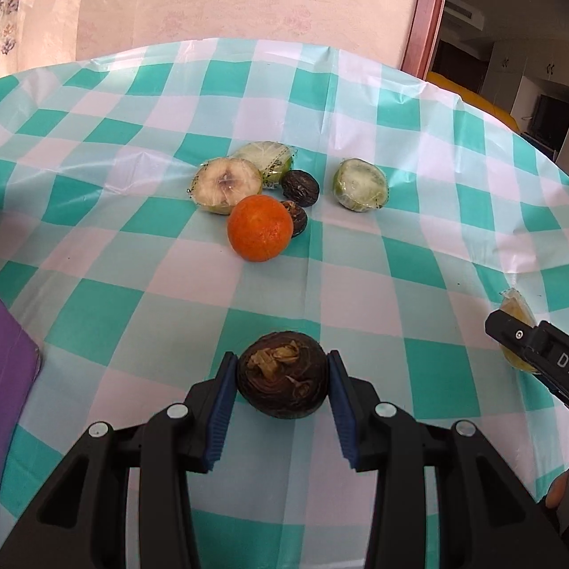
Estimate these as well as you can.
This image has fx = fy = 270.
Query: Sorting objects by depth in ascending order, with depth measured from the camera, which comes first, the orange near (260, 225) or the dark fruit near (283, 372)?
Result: the dark fruit
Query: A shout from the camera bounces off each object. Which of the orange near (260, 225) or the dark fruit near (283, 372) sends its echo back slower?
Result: the orange
